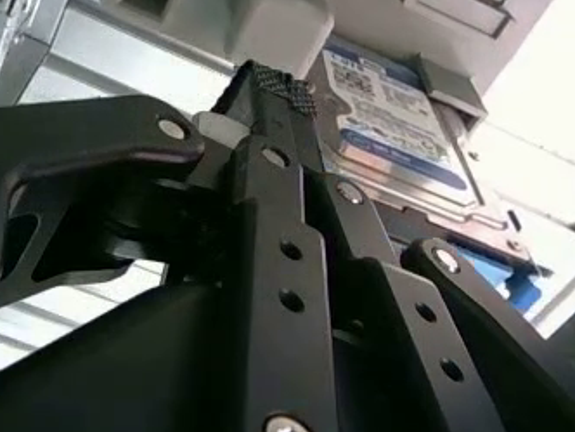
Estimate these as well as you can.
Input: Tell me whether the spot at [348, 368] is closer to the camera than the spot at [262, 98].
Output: Yes.
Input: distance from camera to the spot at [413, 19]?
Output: 361 mm.
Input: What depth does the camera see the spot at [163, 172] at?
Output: 107 mm.
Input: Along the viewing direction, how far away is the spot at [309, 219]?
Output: 122 mm.
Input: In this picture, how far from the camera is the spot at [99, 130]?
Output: 100 mm.
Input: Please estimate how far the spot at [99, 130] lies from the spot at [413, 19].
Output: 292 mm.
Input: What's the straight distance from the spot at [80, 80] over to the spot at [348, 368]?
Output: 333 mm.
